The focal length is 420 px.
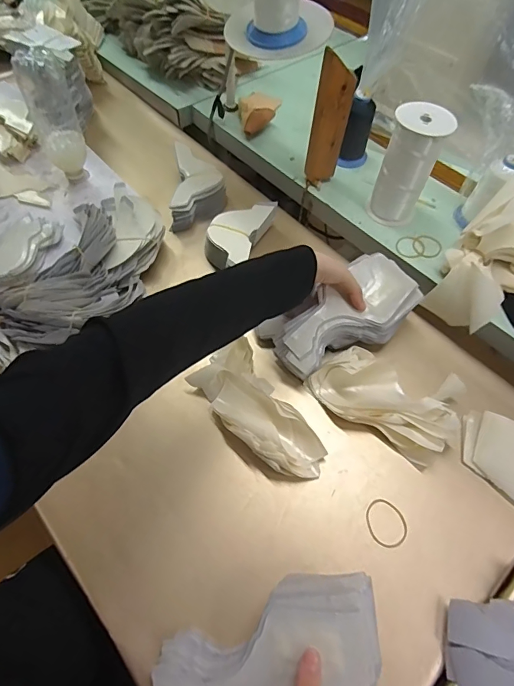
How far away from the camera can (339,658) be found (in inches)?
13.37

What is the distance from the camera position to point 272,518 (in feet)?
1.50

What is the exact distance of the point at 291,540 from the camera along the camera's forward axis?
44.3 cm

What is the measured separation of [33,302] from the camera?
19.37 inches

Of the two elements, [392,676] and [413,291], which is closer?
[392,676]

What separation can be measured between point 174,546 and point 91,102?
0.78m

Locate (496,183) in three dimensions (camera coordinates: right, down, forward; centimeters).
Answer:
(33.1, -22.1, 57.6)

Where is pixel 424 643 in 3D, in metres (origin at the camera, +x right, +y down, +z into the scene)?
(0.157, 0.282, 0.405)

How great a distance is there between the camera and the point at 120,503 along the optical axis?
45.4 centimetres

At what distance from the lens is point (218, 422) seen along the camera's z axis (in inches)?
20.10

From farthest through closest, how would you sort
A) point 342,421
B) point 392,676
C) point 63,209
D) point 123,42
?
point 123,42 > point 63,209 > point 342,421 > point 392,676

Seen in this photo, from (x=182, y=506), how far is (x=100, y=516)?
84mm

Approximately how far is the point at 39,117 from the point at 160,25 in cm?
31.1

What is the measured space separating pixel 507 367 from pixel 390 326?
0.18 m

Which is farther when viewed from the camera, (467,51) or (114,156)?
(114,156)

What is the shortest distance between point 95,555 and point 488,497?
1.395 feet

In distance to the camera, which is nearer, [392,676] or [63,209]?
[392,676]

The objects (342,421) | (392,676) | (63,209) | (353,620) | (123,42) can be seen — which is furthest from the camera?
(123,42)

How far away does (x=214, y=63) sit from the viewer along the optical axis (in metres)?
0.77

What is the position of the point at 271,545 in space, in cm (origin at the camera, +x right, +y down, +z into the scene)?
(1.5, 20.9, 44.2)

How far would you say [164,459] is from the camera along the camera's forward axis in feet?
1.59

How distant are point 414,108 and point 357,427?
42.1 cm

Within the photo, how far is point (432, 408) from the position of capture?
490mm
